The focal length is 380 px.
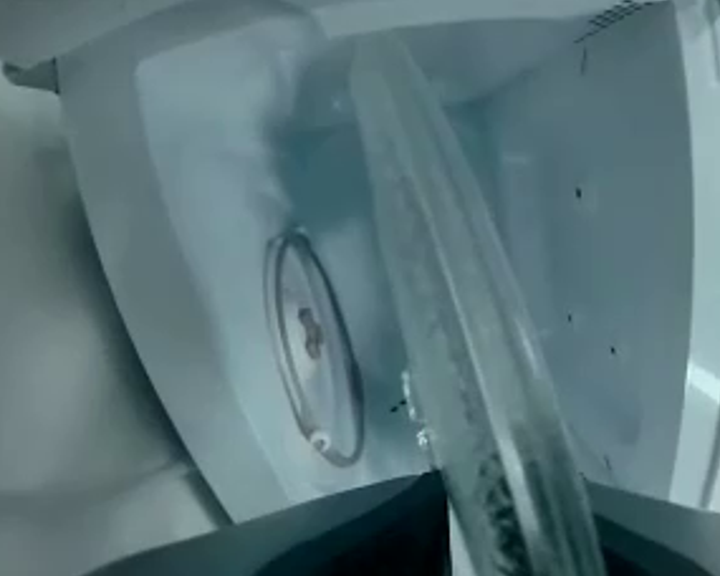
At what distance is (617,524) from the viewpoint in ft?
0.185

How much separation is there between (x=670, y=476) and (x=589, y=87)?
0.207 m

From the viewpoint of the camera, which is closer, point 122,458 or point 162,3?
point 162,3

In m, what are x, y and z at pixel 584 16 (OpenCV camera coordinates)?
(0.082, -0.110, 0.113)

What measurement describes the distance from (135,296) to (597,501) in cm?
14.5

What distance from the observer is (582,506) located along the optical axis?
6.4cm

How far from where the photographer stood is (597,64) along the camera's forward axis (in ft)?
0.452

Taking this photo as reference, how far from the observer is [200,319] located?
128 millimetres

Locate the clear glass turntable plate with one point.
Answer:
[466, 332]

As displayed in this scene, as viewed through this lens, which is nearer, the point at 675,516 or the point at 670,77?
the point at 675,516

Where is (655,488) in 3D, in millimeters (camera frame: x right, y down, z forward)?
(160, 117, 156)

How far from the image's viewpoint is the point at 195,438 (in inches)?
5.40

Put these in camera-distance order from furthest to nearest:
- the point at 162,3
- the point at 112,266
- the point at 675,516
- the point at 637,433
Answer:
1. the point at 637,433
2. the point at 112,266
3. the point at 162,3
4. the point at 675,516

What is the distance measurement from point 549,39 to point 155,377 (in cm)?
21.6

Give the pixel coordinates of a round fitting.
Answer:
(312, 349)

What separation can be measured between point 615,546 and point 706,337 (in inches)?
4.91

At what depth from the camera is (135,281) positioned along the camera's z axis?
0.123 meters

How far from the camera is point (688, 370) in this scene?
123mm

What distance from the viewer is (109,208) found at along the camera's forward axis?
117 mm
